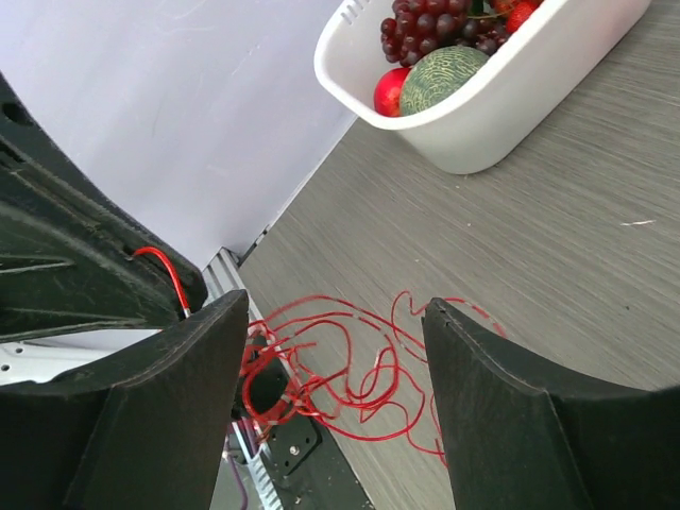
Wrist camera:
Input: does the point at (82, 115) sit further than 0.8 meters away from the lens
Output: No.
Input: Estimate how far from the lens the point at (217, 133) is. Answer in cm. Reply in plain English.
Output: The z-distance from the camera to the point at (217, 133) is 64.3 centimeters.
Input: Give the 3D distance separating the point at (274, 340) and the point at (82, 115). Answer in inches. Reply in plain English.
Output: The point at (274, 340) and the point at (82, 115) sit about 15.6 inches from each other.
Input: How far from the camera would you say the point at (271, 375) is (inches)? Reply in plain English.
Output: Along the camera's viewing axis, the point at (271, 375) is 21.2 inches out.
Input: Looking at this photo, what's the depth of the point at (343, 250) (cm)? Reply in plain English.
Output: Along the camera's viewing axis, the point at (343, 250) is 57.8 centimeters out.
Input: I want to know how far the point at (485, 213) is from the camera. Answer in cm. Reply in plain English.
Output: The camera is separated from the point at (485, 213) by 46.7 centimeters.
